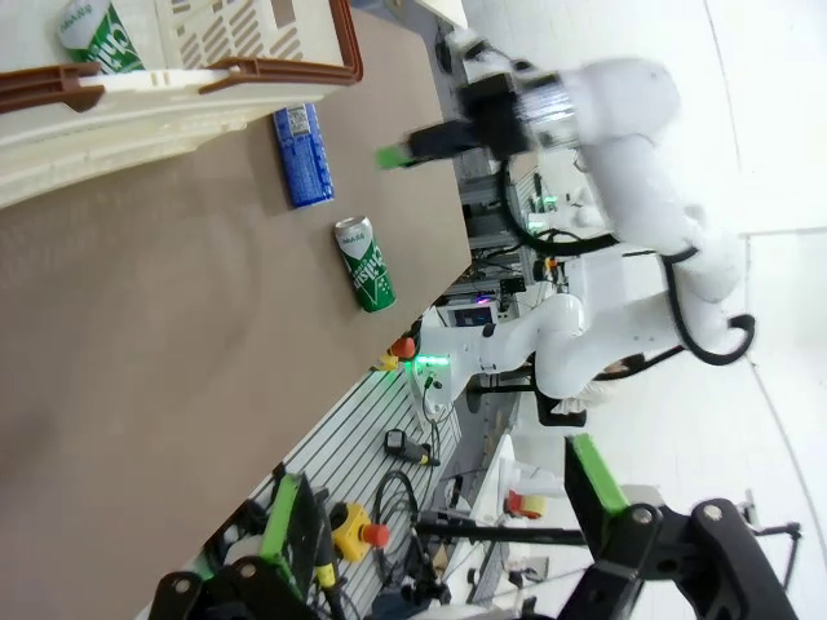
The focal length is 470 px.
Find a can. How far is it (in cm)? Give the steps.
Position in the image: (366, 265)
Edge pixels: (349, 219), (382, 309)
Size in the image = √((382 − 349)² + (309 − 219)²) = 96 px
True size ≈ 14.0 cm
Depth = focal length × true size / size in the image = 470 × 14.0 / 96 = 68.5 cm
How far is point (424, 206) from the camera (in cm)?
92.5
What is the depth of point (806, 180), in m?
3.095
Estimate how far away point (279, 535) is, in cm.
10.7
